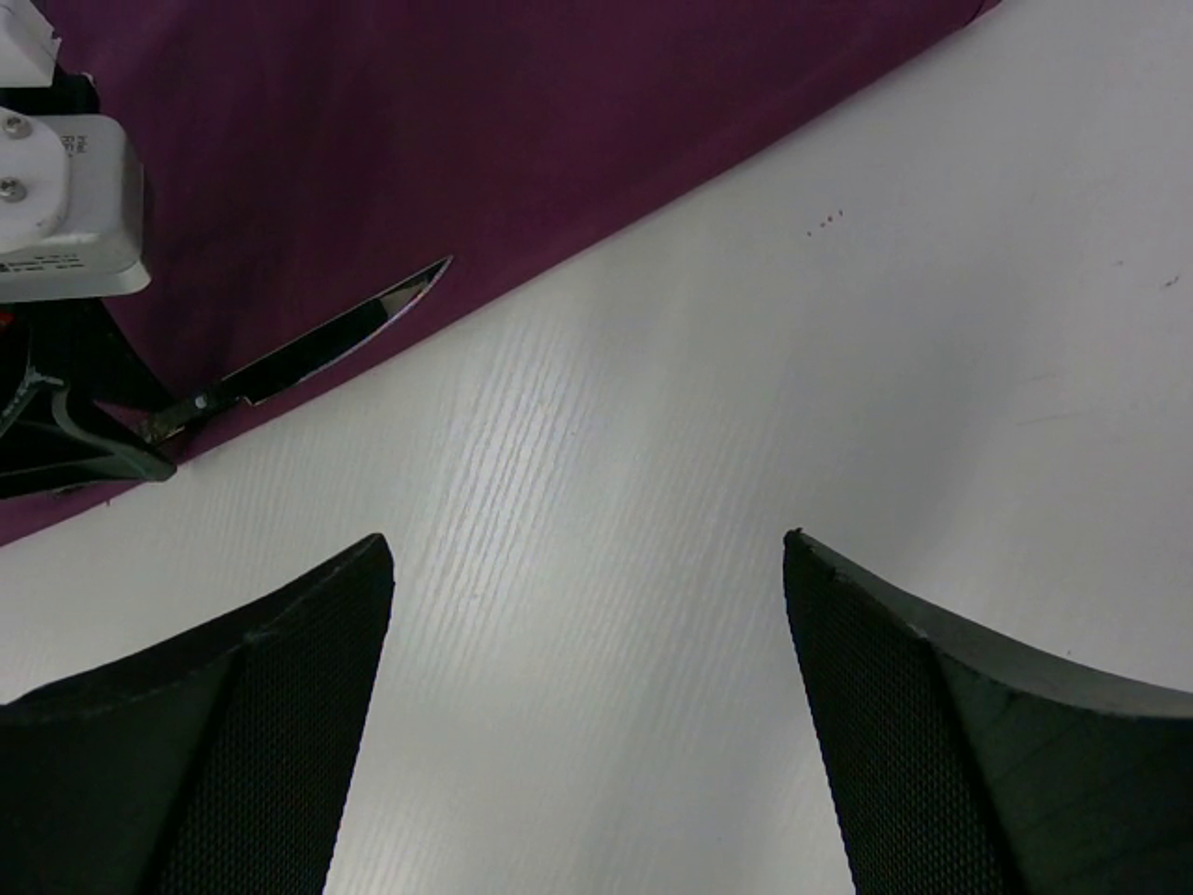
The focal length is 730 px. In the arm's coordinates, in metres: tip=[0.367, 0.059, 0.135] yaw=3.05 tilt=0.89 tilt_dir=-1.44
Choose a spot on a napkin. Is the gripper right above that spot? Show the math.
Napkin: pixel (466, 131)
Where the gripper would land: (676, 502)
Offset right in the picture ≈ -0.082 m
Offset up in the picture ≈ 0.145 m
Picture right, in the arm's axes = (cos(yaw), sin(yaw)) = (cos(3.05), sin(3.05)) = (-0.996, 0.091)
Picture up, in the arm's axes = (-sin(yaw), cos(yaw)) = (-0.091, -0.996)
Move = offset right × picture right + offset up × picture up = -0.082 × (-0.996, 0.091) + 0.145 × (-0.091, -0.996) = (0.068, -0.152) m
Goal = tip + move = (0.367, 0.059) + (0.068, -0.152) = (0.435, -0.093) m
Distance to move = √(0.068² + (-0.152)²) = 0.167 m
Lined up (within 0.02 m)? 0.167 ≥ 0.02, so no
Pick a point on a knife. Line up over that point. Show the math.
Knife: pixel (329, 342)
Where the gripper would land: (676, 502)
Offset right in the picture ≈ -0.148 m
Offset up in the picture ≈ 0.065 m
Picture right, in the arm's axes = (cos(yaw), sin(yaw)) = (cos(3.05), sin(3.05)) = (-0.996, 0.091)
Picture up, in the arm's axes = (-sin(yaw), cos(yaw)) = (-0.091, -0.996)
Move = offset right × picture right + offset up × picture up = -0.148 × (-0.996, 0.091) + 0.065 × (-0.091, -0.996) = (0.141, -0.078) m
Goal = tip + move = (0.367, 0.059) + (0.141, -0.078) = (0.508, -0.019) m
Distance to move = √(0.141² + (-0.078)²) = 0.161 m
Lined up before the move (within 0.02 m)? 0.161 ≥ 0.02, so no
